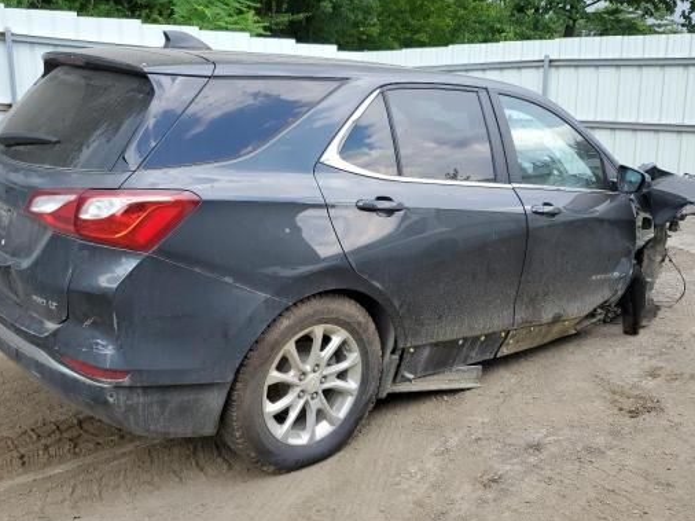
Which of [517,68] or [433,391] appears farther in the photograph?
[517,68]

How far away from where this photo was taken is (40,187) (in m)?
2.90

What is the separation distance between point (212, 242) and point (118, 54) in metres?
1.04

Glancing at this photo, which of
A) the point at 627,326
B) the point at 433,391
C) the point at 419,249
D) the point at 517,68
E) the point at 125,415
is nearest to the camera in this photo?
the point at 125,415

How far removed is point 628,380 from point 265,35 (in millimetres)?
17766

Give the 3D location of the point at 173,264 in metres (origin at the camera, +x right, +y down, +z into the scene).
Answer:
(-0.65, 0.02, 2.80)

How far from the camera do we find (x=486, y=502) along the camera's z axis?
124 inches

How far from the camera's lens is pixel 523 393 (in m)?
4.24

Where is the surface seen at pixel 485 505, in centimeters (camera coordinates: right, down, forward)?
(57, 101, 313)

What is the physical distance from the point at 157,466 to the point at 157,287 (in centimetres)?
106

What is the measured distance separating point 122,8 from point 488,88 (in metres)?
15.6

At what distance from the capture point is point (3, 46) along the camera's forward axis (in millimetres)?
9207

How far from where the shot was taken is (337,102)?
134 inches

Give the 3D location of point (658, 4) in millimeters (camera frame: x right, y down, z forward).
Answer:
(10153, -8338, 24501)

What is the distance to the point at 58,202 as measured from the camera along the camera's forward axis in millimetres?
2816

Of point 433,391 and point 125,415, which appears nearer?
point 125,415

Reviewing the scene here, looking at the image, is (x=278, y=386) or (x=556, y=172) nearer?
(x=278, y=386)

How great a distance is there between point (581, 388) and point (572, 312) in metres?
0.48

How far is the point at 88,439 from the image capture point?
363 centimetres

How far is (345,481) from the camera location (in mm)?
3293

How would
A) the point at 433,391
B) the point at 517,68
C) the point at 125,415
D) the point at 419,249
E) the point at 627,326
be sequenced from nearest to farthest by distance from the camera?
the point at 125,415 → the point at 419,249 → the point at 433,391 → the point at 627,326 → the point at 517,68

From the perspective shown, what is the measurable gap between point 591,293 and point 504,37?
22537mm

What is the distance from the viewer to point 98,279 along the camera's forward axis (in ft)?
8.98
